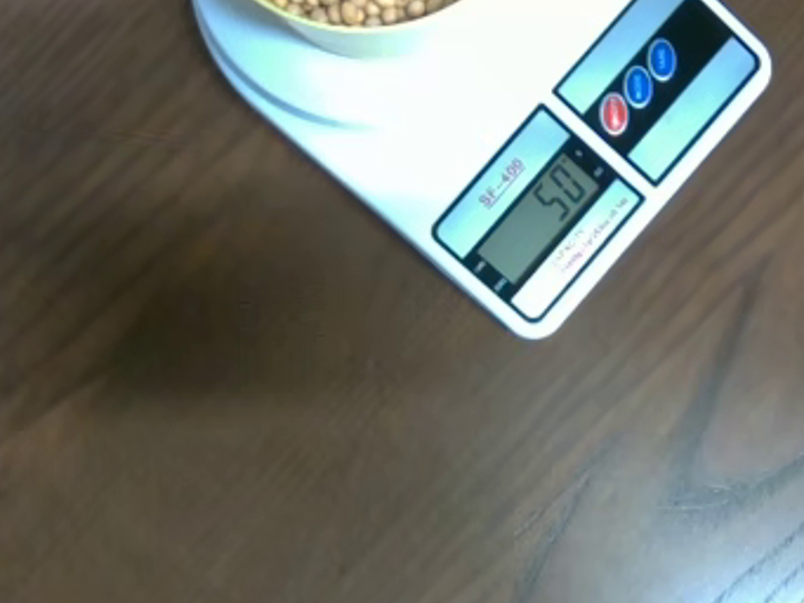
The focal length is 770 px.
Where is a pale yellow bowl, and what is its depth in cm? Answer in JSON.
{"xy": [364, 41], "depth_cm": 25.0}
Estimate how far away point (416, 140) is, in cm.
29.3
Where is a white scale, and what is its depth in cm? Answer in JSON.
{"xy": [519, 135], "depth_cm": 29.6}
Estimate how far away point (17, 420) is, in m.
0.313
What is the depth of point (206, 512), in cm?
31.1
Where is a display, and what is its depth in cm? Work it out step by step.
Position in the image: (562, 191)
Edge pixels: (494, 266), (581, 170)
Size in the image = √((581 - 494)² + (266 - 170)²) = 130 px
Physical size ≈ 5.1 cm
Distance = focal length · physical size / size in the image = 770 · 5.1 / 130 = 30.2 cm
